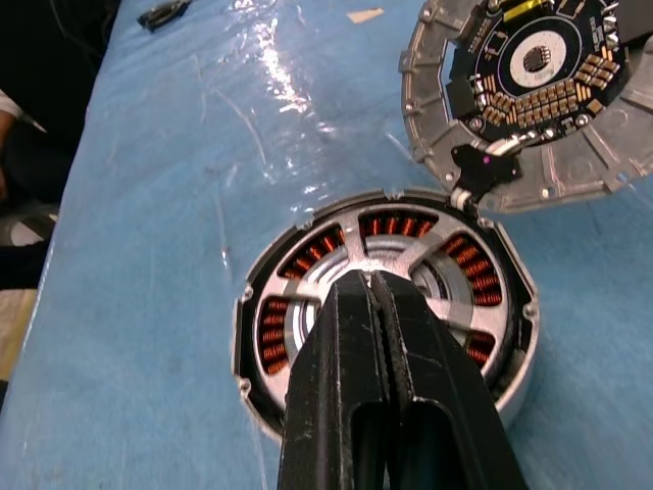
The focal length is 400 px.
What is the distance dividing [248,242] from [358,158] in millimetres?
74

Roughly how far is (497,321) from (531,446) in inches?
1.56

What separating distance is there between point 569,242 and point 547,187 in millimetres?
45

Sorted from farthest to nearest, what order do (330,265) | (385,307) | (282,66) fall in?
1. (282,66)
2. (330,265)
3. (385,307)

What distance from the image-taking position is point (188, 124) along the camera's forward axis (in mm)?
311

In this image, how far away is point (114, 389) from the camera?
17.9 centimetres

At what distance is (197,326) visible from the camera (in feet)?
0.605

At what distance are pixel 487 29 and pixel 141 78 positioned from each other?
38.1cm

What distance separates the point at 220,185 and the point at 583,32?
0.626 ft

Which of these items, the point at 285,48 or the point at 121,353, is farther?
the point at 285,48

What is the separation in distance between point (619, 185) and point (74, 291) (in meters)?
0.258

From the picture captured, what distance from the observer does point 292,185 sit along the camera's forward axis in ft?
0.733

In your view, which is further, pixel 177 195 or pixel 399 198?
pixel 177 195

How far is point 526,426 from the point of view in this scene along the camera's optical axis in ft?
0.388

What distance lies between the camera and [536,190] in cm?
11.9

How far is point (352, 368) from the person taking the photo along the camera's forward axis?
0.062m

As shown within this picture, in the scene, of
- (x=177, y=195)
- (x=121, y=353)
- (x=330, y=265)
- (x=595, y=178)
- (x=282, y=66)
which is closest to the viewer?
(x=595, y=178)

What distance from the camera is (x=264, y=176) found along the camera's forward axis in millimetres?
238

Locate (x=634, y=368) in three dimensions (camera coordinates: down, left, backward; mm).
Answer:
(35, -91, -118)

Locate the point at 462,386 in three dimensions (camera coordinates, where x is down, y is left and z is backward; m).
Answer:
(0.021, -0.021, -0.061)

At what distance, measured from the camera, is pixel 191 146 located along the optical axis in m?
0.289

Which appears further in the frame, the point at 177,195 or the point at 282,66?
the point at 282,66

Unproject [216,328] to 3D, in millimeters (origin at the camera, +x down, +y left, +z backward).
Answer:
(36, 47, -180)
